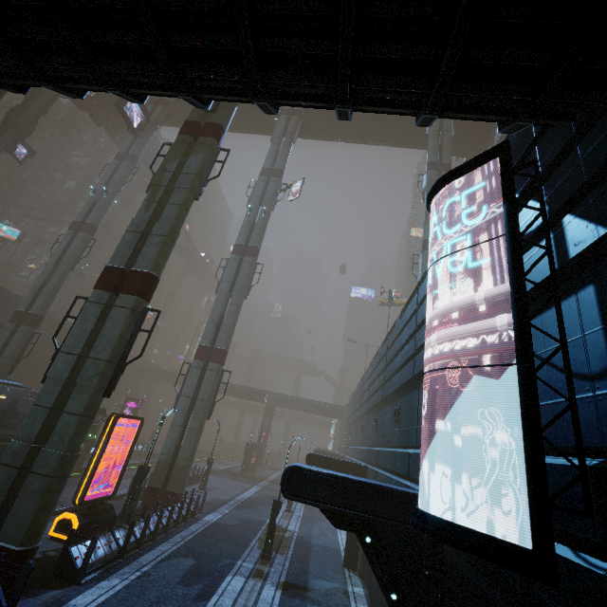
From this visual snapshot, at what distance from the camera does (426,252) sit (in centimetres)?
2428

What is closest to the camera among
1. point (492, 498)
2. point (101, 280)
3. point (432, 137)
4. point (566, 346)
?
point (566, 346)

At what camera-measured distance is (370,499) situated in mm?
6773

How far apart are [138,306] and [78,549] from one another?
8427 millimetres

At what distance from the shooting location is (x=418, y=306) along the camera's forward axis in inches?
477

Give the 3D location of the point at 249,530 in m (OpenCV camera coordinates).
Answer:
(-3.24, 13.72, 18.33)

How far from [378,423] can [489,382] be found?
12711 millimetres

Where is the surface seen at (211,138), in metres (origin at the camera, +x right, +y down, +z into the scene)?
(-4.63, -8.23, 15.19)

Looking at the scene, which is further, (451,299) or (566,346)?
(451,299)

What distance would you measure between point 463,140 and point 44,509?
45816mm

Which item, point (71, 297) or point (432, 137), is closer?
point (432, 137)

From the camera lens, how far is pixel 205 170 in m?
14.7

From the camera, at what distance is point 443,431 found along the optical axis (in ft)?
26.0

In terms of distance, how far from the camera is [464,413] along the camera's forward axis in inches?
272

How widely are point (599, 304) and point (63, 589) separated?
15.0 metres

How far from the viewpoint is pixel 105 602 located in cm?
904

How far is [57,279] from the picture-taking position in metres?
25.1

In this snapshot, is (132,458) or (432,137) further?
(132,458)

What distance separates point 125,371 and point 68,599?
52.1m

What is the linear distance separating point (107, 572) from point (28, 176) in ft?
229

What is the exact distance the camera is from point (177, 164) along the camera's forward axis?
574 inches

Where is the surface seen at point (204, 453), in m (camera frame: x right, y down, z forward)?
(-18.90, 28.67, 57.88)

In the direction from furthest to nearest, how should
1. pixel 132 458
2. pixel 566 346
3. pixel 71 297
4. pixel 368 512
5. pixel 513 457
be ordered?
1. pixel 71 297
2. pixel 132 458
3. pixel 368 512
4. pixel 513 457
5. pixel 566 346
